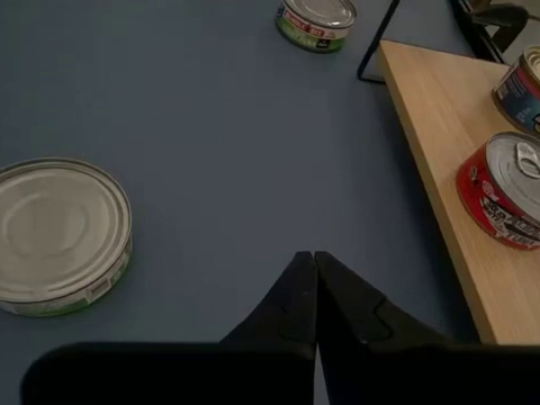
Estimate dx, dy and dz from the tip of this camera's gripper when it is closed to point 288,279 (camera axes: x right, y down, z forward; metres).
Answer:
(-0.008, -0.002, -0.025)

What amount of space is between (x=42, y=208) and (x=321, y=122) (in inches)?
9.27

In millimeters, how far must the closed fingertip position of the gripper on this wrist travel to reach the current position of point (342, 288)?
31

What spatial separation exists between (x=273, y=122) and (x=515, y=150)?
19.1 centimetres

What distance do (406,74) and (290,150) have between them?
0.445ft

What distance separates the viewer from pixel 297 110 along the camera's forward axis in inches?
13.40

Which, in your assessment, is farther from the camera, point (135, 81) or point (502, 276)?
point (135, 81)

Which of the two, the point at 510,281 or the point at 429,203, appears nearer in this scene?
the point at 510,281

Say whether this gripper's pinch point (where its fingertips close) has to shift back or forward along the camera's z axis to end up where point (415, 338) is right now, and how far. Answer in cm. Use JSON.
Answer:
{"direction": "back", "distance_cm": 5.1}

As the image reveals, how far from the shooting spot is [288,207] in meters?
0.278

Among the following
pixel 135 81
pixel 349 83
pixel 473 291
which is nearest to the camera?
pixel 473 291

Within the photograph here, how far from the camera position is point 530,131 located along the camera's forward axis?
333mm

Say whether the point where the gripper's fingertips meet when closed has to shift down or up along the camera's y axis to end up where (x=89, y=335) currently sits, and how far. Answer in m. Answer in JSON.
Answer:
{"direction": "down", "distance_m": 0.053}

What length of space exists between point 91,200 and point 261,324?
17.7 centimetres

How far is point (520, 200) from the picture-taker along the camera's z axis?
23.5 cm

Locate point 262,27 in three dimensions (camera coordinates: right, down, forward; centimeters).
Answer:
(-0.8, -19.1, 40.0)

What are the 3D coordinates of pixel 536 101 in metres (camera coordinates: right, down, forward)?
(0.234, -0.089, 0.316)

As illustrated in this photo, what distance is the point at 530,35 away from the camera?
9.045 feet

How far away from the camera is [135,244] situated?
233mm

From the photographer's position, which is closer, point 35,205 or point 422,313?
point 35,205

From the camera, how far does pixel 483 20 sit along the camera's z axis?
0.506m

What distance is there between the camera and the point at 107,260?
0.632ft

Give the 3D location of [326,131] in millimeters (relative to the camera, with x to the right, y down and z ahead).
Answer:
(52, -65, 336)

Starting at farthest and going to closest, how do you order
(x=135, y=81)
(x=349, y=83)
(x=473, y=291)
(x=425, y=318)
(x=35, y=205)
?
(x=349, y=83) → (x=135, y=81) → (x=425, y=318) → (x=473, y=291) → (x=35, y=205)

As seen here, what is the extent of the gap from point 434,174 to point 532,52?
0.181 meters

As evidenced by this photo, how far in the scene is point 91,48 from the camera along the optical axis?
1.040 feet

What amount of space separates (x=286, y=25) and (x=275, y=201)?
21.6 cm
